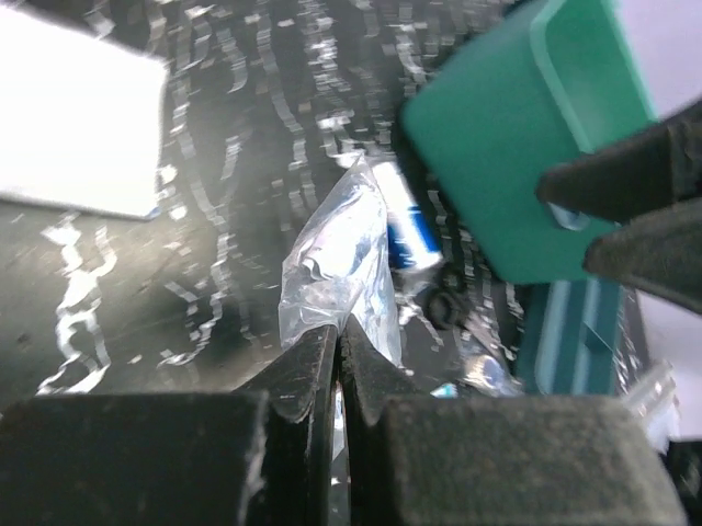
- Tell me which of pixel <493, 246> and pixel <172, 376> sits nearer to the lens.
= pixel <172, 376>
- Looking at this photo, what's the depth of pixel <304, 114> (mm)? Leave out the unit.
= 300
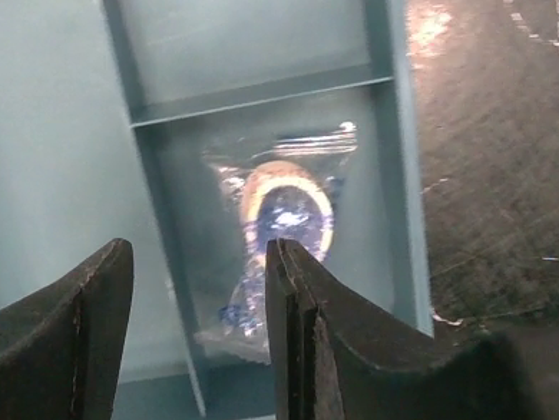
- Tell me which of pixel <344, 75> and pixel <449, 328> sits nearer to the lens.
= pixel <344, 75>
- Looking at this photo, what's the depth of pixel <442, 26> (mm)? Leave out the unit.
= 176
